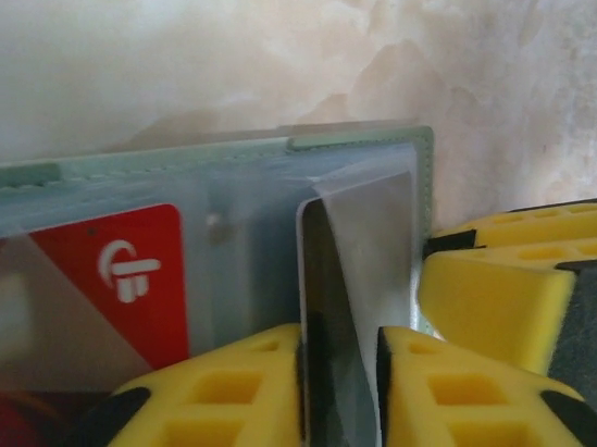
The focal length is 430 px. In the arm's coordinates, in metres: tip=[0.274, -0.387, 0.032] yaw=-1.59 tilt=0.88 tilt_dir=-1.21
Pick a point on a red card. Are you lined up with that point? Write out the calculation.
Red card: at (122, 259)
Going straight down, the gripper lands at: (319, 333)
Gap right in the image ≈ -0.041 m
Gap up in the image ≈ 0.026 m
Image right, in the arm's axes = (cos(yaw), sin(yaw)) = (cos(-1.59), sin(-1.59)) = (-0.019, -1.000)
Image up, in the arm's axes = (-sin(yaw), cos(yaw)) = (1.000, -0.019)
Move = gap right × image right + gap up × image up = -0.041 × (-0.019, -1.000) + 0.026 × (1.000, -0.019) = (0.027, 0.041) m
Target = tip + move = (0.274, -0.387) + (0.027, 0.041) = (0.301, -0.346) m
Length of the move = √(0.027² + 0.041²) = 0.049 m
Lined up (within 0.02 m)? 0.049 ≥ 0.02, so no
